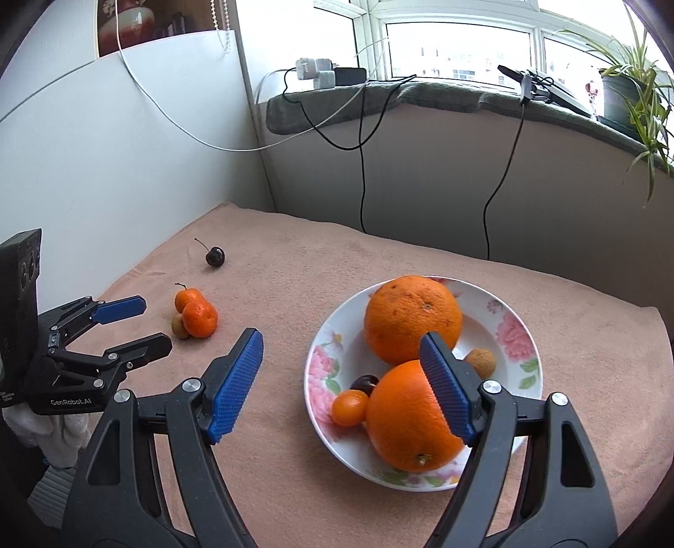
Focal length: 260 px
Going straight from the point at (442,428) to the floral white plate located at (518,333) covers 12.2 cm.
From the small orange fruit located at (349,407) to the dark cherry located at (365,382) it is 2.9 cm.
The depth of the small orange fruit located at (349,407) is 14.1 cm.
Comparing the point at (454,141) with the brown longan located at (480,363), the object at greater depth is the point at (454,141).
The picture puts the dark cherry located at (365,382) at a depth of 16.7 cm.
As for the floral white plate located at (518,333) and the point at (320,286), the farther away is the point at (320,286).
The range from the camera to the point at (302,238) is 35.6 cm.
Of the point at (442,428) and the point at (300,474), the more remote from the camera is the point at (300,474).
